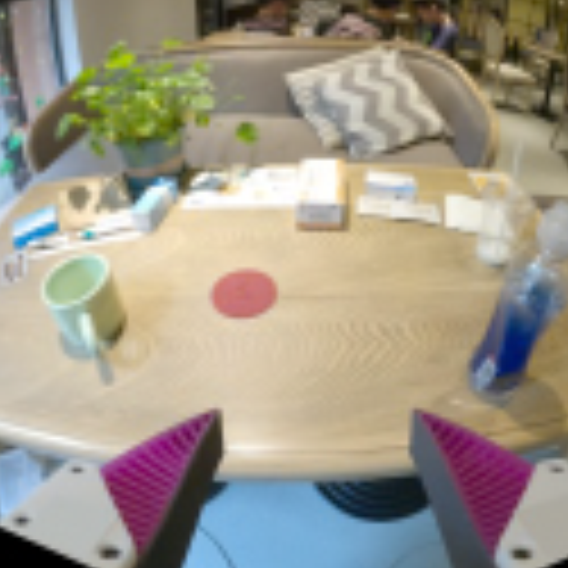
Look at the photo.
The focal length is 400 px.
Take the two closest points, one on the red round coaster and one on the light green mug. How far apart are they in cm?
11.7

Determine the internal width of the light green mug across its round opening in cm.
9.5

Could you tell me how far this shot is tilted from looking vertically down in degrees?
47

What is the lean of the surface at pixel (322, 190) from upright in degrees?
88

